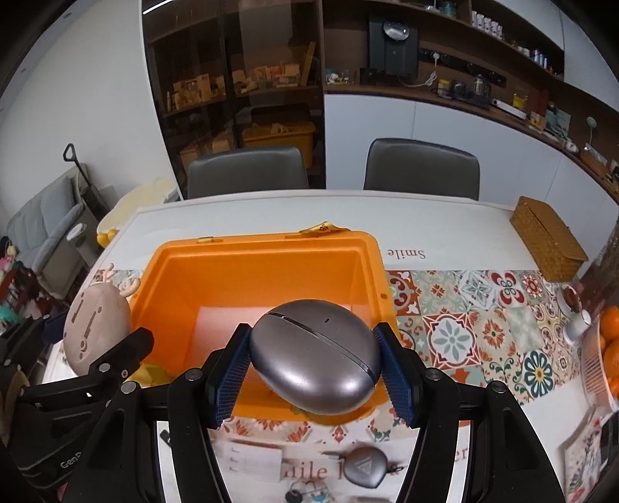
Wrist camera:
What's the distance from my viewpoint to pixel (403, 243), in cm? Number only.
48.1
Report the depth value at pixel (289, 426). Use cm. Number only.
25.8
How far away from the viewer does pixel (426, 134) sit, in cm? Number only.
87.1
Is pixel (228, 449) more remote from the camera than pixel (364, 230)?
no
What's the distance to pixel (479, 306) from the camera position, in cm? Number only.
36.0
